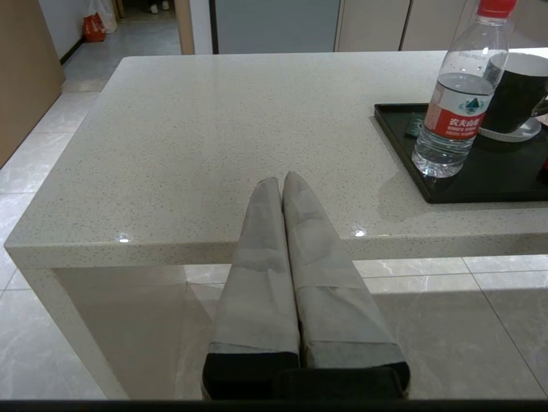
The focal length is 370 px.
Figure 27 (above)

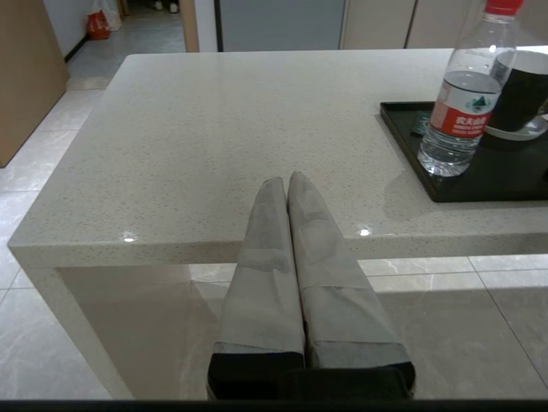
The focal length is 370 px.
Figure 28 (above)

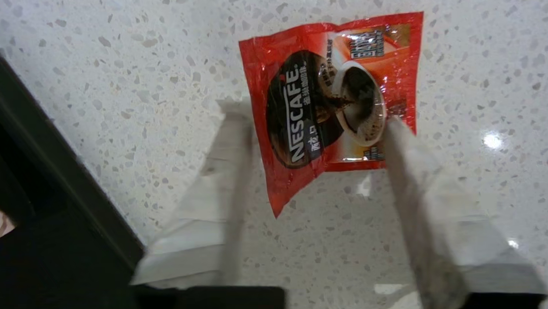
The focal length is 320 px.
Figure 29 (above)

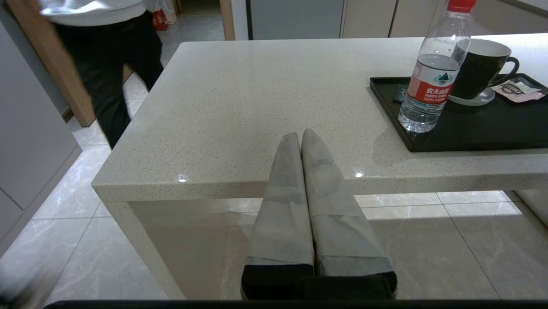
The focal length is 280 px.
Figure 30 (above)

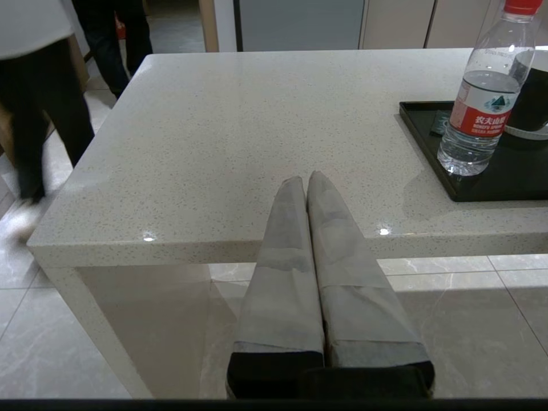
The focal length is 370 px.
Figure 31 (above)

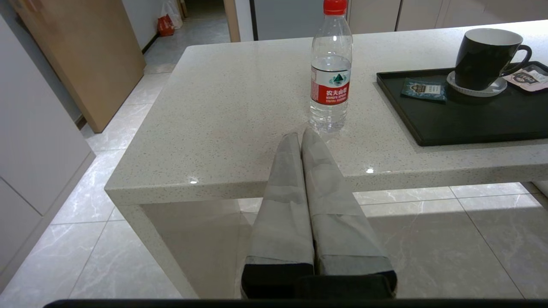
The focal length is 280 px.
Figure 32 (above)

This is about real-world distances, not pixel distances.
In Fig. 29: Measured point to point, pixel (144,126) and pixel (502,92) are 13.9 cm apart.
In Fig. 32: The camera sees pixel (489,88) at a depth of 57.1 cm.
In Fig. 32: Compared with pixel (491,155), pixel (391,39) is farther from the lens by 39.1 cm.
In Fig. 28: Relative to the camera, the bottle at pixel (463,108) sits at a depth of 45.1 cm.
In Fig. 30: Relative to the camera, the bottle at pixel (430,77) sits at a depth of 43.6 cm.
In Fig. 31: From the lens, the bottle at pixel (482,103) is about 43.5 cm away.
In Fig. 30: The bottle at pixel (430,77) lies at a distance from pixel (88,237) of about 164.3 cm.
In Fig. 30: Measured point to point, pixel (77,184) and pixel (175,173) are 162.9 cm apart.
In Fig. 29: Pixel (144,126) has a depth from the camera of 13.1 cm.
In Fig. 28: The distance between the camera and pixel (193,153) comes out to 55.4 cm.
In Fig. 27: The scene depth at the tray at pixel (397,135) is 60.9 cm.
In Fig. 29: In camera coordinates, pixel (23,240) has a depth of 16.1 cm.
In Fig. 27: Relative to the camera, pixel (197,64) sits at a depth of 84.8 cm.
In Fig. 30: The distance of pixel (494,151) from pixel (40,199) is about 205.0 cm.
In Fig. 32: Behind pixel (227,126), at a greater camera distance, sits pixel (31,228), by 90.3 cm.
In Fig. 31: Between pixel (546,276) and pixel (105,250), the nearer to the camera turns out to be pixel (105,250).
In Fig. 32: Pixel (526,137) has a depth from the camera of 45.9 cm.
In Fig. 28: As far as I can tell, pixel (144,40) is 389.4 cm from the camera.
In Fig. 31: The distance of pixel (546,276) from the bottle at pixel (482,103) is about 141.0 cm.
